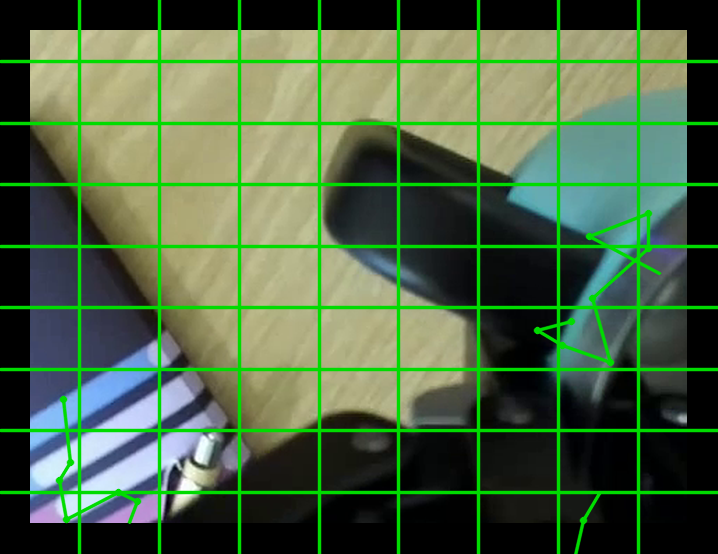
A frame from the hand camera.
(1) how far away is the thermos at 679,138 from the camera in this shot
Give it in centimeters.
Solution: 16.0 cm
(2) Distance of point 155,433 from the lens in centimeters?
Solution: 33.3 cm
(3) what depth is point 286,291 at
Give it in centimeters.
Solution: 32.7 cm
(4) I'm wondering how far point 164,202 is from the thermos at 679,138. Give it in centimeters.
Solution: 19.9 cm
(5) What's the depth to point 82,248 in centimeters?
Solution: 31.9 cm
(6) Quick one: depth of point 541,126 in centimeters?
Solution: 30.2 cm
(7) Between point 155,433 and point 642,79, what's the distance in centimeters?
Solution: 18.7 cm
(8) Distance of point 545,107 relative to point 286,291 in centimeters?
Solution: 9.9 cm
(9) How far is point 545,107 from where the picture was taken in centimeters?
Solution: 30.1 cm
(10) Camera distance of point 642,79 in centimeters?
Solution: 29.5 cm
